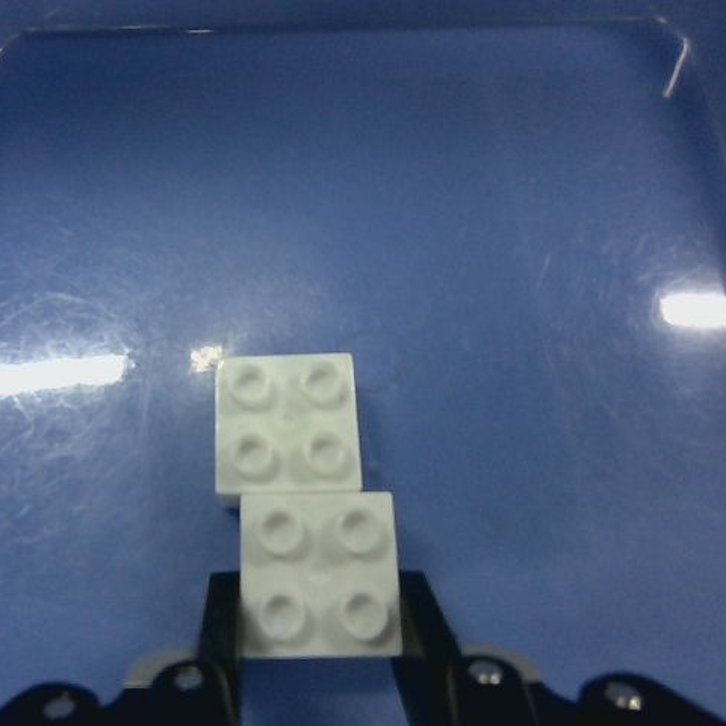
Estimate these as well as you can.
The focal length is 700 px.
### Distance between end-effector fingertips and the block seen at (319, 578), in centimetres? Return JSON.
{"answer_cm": 2.2}

